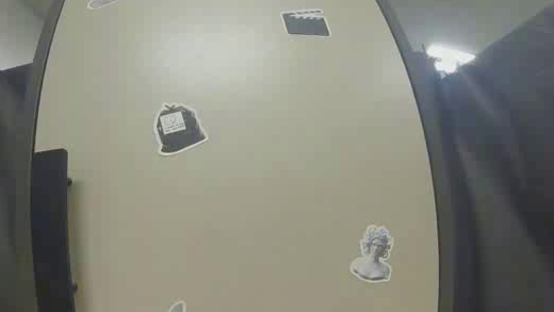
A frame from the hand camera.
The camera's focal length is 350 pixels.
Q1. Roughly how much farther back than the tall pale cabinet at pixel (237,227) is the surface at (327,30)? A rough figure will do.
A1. About 3 inches

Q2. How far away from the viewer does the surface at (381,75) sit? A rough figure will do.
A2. About 13 inches

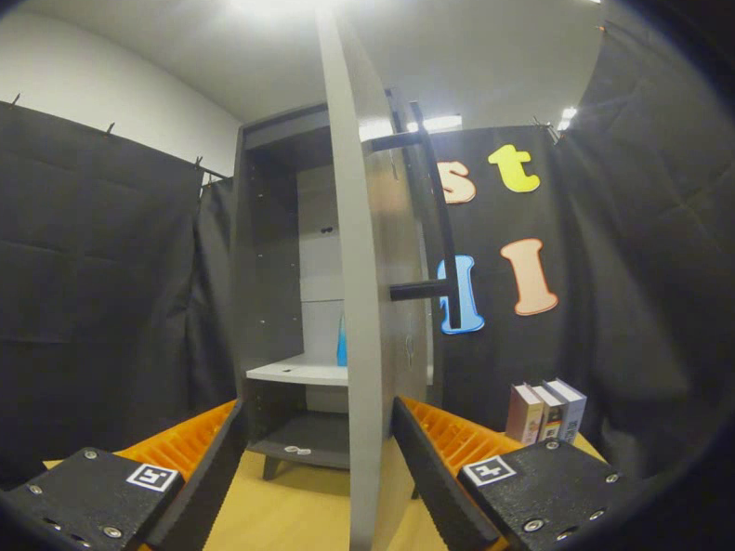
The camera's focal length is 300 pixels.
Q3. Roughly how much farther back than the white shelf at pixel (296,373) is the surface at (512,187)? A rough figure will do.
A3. About 24 inches

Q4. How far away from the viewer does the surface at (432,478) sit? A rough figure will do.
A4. About 4 inches

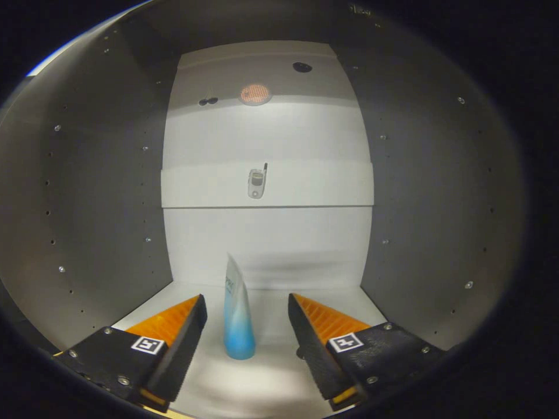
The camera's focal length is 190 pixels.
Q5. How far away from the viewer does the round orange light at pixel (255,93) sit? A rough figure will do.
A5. About 11 inches

